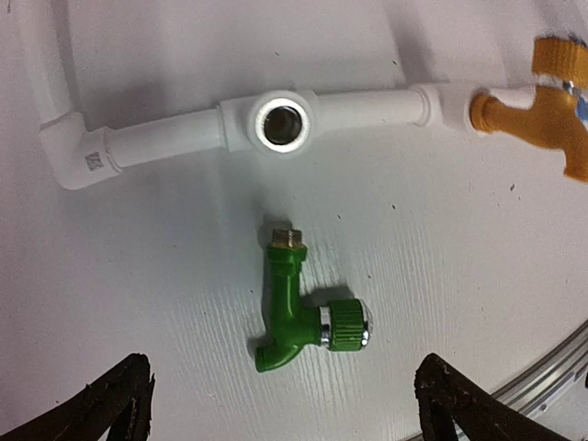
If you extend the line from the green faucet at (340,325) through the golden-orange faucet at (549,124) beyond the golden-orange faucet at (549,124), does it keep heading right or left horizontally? Right
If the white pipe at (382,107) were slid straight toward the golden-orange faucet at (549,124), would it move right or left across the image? Right
